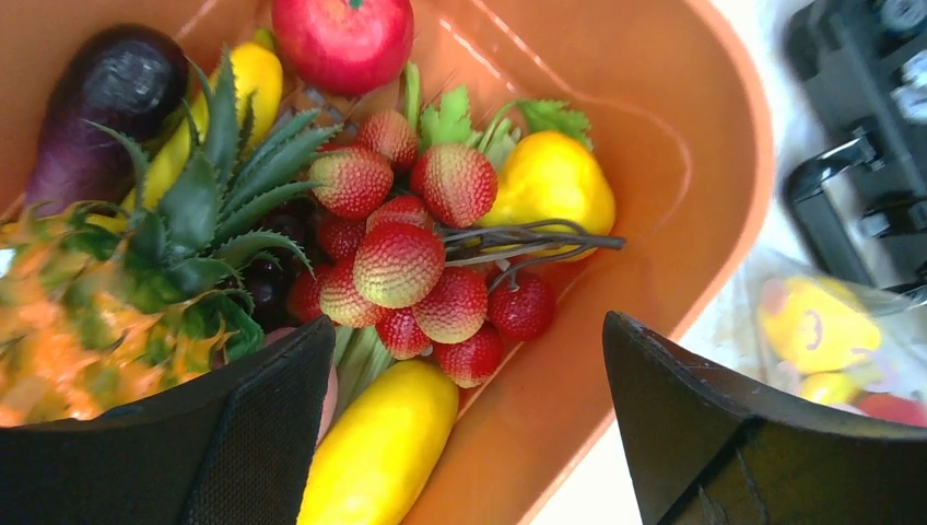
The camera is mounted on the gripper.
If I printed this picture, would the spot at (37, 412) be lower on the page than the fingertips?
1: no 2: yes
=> 2
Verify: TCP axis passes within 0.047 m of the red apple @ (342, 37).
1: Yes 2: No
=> 2
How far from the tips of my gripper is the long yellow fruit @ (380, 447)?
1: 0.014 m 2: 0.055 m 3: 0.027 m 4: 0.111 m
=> 4
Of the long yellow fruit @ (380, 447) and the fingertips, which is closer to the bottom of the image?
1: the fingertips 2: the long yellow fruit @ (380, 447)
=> 2
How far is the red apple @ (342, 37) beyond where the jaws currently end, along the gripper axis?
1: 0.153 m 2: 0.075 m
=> 1
